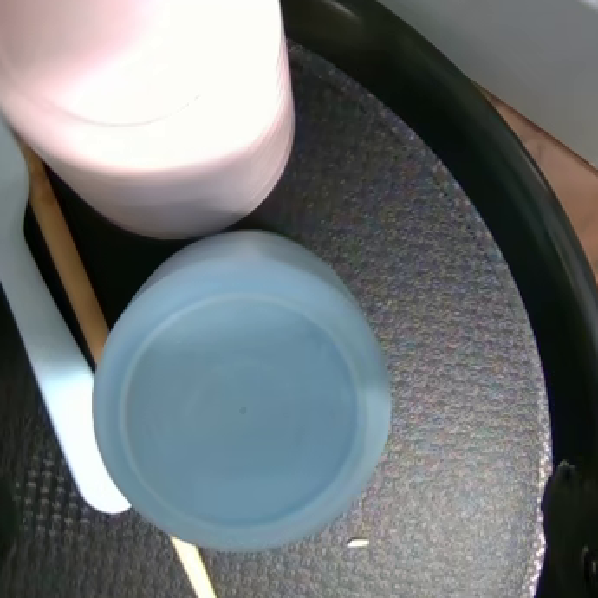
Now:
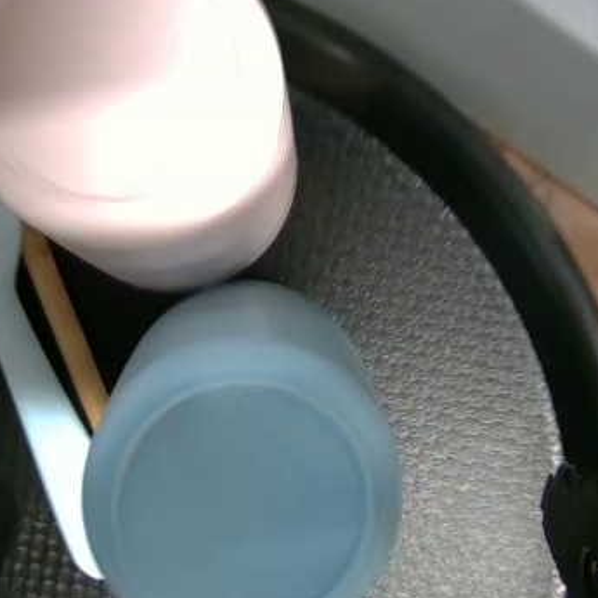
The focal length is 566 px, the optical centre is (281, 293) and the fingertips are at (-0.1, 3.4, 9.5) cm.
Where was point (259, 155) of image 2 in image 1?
[260, 99]
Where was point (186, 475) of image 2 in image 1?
[189, 385]
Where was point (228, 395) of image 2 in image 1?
[230, 310]
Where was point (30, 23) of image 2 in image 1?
out of view
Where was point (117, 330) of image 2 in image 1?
[121, 280]
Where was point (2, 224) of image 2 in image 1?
[10, 169]
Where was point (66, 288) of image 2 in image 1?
[73, 237]
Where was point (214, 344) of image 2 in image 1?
[215, 266]
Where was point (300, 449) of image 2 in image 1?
[296, 362]
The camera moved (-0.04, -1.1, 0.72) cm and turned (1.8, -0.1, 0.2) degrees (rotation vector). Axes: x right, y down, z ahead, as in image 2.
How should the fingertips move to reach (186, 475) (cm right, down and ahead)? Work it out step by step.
In image 1: (189, 385)
Lens distortion: small
With the camera's turn undone = (189, 385) rotated by (-1.8, 0.1, -0.2) degrees = (190, 404)
Parallax in y = 404 - 475 = -71 px
Pixels from centre = 404 - 293 = 111 px
Depth = (focal length * move down - pixels from centre * move ahead) / parallax = (566 * (-1.1) - 111 * 0.72) / (-71) = (-622.6 - 79.92) / (-71) = -702.52 / (-71) = 9.9 cm
Right of the camera = (x - centre x) * depth / focal length = (186 - 281) * 9.9 / 566 = -1.7 cm
Down from the camera = (y - centre y) * depth / focal length = (475 - 293) * 9.9 / 566 = 3.2 cm
From the fingertips = (right, down, depth) - fingertips = (-1.7, 3.2, 9.9) - (-0.1, 3.4, 9.5) = (-1.6, -0.2, 0.4) cm
Is that point where the fingertips would close? yes
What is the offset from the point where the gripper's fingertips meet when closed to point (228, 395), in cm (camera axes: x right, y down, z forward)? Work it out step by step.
In image 1: (230, 310)
Lens distortion: small
With the camera's turn undone = (230, 310) rotated by (-1.8, 0.1, -0.2) degrees = (231, 328)
Parallax in y = 328 - 395 = -67 px
Pixels from centre = 328 - 293 = 35 px
Depth = (focal length * move down - pixels from centre * move ahead) / parallax = (566 * (-1.1) - 35 * 0.72) / (-67) = (-622.6 - 25.2) / (-67) = -647.8 / (-67) = 9.7 cm
Right of the camera = (x - centre x) * depth / focal length = (228 - 281) * 9.7 / 566 = -0.9 cm
Down from the camera = (y - centre y) * depth / focal length = (395 - 293) * 9.7 / 566 = 1.7 cm
From the fingertips = (right, down, depth) - fingertips = (-0.9, 1.7, 9.7) - (-0.1, 3.4, 9.5) = (-0.8, -1.7, 0.2) cm
Is that point where the fingertips would close? maybe
